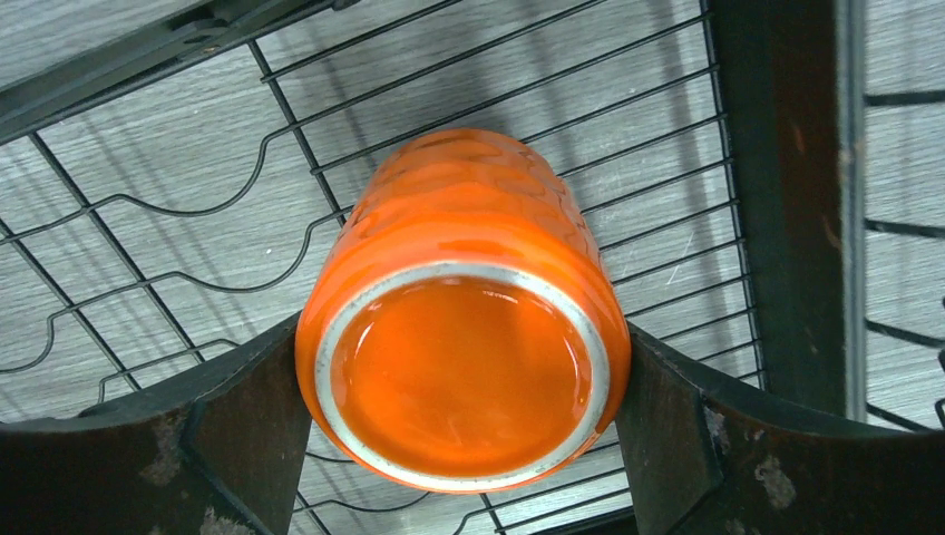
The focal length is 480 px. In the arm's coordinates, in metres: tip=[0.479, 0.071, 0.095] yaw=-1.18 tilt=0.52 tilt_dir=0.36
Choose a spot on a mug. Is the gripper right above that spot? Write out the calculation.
Mug: at (463, 323)
Going straight down, the gripper lands at: (465, 323)
Gap right in the picture ≈ 0.000 m
Gap up in the picture ≈ 0.021 m
Picture right, in the arm's axes = (cos(yaw), sin(yaw)) = (cos(-1.18), sin(-1.18)) = (0.381, -0.925)
Picture up, in the arm's axes = (-sin(yaw), cos(yaw)) = (0.925, 0.381)
Move = gap right * picture right + gap up * picture up = 0.000 * (0.381, -0.925) + 0.021 * (0.925, 0.381) = (0.019, 0.008) m
Target = tip + move = (0.479, 0.071) + (0.019, 0.008) = (0.498, 0.079) m
Distance to move = sqrt(0.019^2 + 0.008^2) = 0.021 m
Lined up (within 0.02 m)? 0.021 >= 0.02, so no
